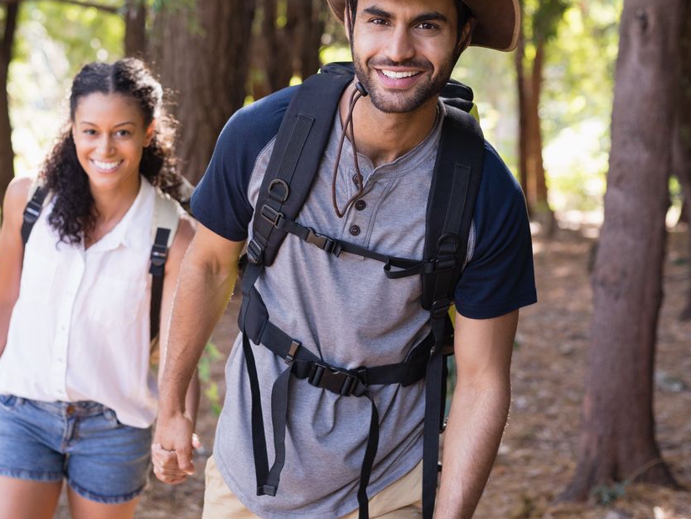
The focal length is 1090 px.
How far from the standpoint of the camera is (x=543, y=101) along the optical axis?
111 feet

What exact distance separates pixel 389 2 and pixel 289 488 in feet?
3.72

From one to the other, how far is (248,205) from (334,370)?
1.43ft

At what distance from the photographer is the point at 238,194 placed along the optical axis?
2541mm

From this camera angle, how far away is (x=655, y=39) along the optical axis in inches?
206

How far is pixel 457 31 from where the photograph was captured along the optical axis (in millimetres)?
2483

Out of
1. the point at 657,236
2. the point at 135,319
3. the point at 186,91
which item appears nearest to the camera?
the point at 135,319

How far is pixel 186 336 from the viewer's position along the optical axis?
8.96 feet

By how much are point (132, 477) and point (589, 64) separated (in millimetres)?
22149

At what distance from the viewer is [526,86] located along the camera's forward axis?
16498 millimetres

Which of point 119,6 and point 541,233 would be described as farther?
point 541,233

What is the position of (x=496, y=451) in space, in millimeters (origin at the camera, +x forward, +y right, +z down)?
(2502, 344, 438)

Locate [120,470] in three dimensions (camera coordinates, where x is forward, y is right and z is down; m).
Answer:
(3.18, -0.66, 0.62)

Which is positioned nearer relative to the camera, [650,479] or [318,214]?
[318,214]

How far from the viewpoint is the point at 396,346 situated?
2.51 m

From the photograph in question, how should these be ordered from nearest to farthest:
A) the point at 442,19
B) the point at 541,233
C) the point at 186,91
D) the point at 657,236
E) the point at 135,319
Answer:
the point at 442,19, the point at 135,319, the point at 657,236, the point at 186,91, the point at 541,233

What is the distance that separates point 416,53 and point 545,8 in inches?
257

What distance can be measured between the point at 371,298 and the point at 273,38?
31.7 ft

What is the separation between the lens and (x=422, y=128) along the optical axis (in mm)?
2507

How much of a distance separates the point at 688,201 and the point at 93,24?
34.6 ft

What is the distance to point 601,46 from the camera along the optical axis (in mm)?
18626

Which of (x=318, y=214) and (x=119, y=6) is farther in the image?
(x=119, y=6)

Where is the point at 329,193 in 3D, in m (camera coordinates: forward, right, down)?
(2.46, -0.04, -0.15)
